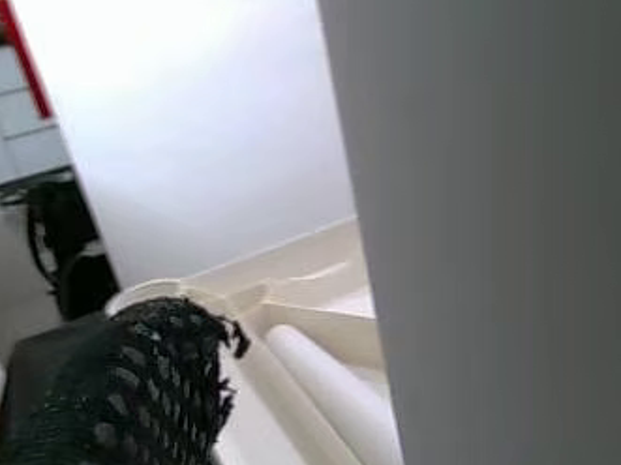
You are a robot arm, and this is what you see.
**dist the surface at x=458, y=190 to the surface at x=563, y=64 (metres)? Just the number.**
0.015

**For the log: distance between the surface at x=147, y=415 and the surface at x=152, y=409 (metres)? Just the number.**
0.001

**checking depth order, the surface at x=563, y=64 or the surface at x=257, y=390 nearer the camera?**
surface at x=563, y=64

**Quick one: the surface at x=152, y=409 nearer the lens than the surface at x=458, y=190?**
No.

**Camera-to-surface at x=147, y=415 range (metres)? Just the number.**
0.067

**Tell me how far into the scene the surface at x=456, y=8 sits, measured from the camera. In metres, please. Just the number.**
0.056

